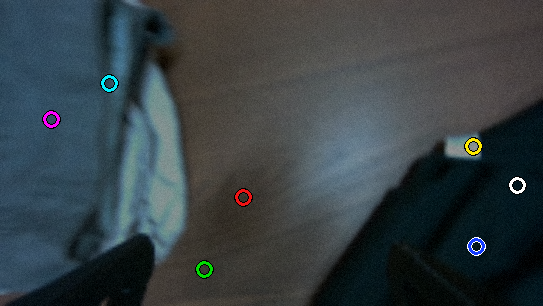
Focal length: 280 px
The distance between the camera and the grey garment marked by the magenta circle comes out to 21.5 cm.
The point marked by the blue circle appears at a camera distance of 25.0 cm.
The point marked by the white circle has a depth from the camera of 24.9 cm.
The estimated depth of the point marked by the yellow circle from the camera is 25.3 cm.
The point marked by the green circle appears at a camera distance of 28.6 cm.
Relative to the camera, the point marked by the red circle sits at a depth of 29.0 cm.
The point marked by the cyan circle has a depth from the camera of 21.2 cm.
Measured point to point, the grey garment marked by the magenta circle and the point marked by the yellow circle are 36.3 cm apart.
